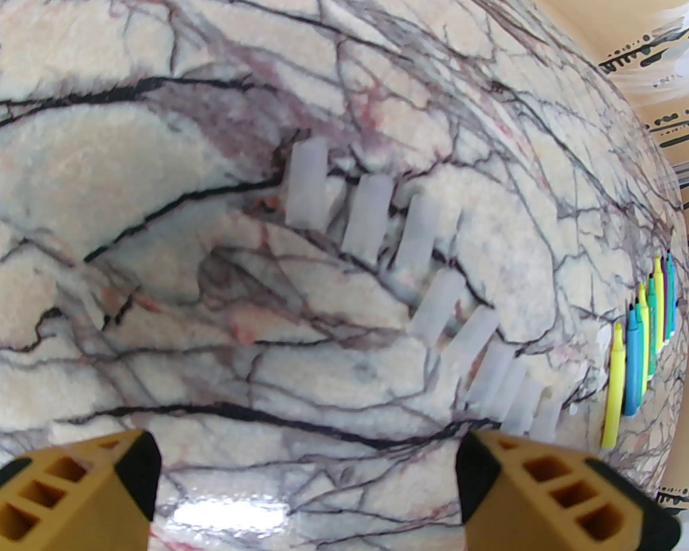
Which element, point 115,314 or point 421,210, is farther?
point 421,210

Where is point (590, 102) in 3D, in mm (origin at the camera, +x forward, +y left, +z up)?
(321, -281, 187)

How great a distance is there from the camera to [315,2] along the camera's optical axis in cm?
17.7

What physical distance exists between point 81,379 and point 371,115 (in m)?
0.18

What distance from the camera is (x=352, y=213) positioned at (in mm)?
171

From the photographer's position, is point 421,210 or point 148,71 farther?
point 421,210

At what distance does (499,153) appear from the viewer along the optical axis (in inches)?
8.80

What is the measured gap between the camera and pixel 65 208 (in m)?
0.12

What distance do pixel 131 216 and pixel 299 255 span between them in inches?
2.78

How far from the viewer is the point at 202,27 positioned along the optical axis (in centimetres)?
14.8

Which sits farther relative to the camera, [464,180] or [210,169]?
[464,180]

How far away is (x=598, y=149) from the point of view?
30.6 centimetres

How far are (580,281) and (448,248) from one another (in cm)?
14.7

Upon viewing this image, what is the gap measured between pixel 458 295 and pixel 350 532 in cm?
13.4

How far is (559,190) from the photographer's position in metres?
0.25

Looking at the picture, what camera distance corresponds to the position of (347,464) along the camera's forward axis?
15.9cm

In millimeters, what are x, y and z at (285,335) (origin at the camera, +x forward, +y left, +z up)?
(153, 24, -24)

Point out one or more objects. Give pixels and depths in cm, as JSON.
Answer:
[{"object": "loose caps", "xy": [435, 305], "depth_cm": 18.7}]
